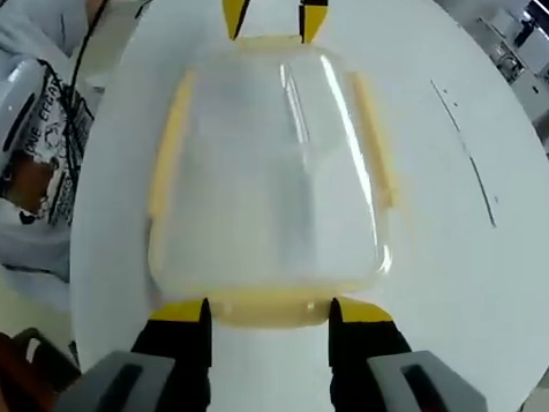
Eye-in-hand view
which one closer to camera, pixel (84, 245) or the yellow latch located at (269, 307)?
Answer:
the yellow latch located at (269, 307)
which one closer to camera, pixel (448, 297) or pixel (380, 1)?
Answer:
pixel (448, 297)
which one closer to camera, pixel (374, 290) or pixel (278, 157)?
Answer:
pixel (374, 290)
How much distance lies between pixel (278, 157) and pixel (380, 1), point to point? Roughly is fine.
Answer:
roughly 693 mm
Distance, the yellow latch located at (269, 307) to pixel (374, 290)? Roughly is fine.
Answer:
roughly 148 mm
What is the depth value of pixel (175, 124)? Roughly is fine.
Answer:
roughly 251 mm
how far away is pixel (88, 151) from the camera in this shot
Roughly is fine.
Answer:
roughly 226 mm
